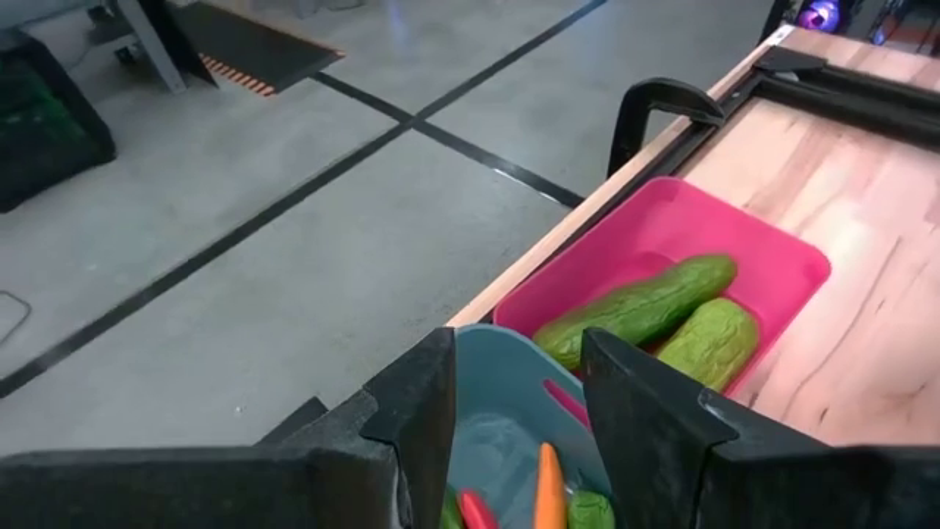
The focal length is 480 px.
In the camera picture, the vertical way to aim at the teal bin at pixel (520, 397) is down.
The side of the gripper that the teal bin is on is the right.
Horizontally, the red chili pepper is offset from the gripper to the left.
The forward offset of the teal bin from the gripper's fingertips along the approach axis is 14 centimeters.
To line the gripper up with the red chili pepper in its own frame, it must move 15 centimeters down.
